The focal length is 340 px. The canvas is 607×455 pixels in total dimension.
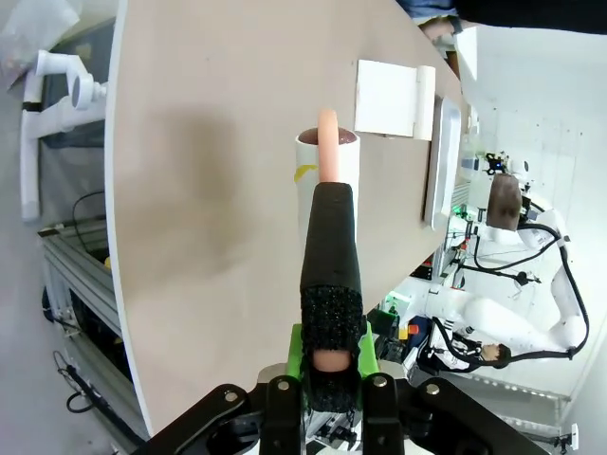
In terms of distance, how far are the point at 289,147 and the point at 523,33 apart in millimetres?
3806

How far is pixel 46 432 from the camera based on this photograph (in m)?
0.808

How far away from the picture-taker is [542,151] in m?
3.007

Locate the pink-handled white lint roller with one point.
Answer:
(322, 175)

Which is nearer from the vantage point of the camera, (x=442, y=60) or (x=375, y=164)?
(x=375, y=164)

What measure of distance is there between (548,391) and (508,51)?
415.9 centimetres

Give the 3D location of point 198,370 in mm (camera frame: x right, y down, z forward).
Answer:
(-105, 117, 298)

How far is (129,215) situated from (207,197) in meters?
0.072

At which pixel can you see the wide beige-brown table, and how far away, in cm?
[209, 218], 27.7 cm

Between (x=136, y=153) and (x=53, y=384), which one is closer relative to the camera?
(x=136, y=153)

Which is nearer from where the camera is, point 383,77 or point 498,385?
point 383,77

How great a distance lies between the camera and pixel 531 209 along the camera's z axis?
101.5 centimetres

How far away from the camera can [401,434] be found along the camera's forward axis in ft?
0.253

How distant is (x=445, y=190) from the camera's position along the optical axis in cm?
105.1

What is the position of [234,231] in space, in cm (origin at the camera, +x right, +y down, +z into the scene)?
(-6.9, -1.3, 30.6)

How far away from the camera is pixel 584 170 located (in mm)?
2749

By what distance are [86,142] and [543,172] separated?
392.0cm

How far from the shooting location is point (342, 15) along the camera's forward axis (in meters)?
0.374

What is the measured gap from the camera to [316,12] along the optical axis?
330mm
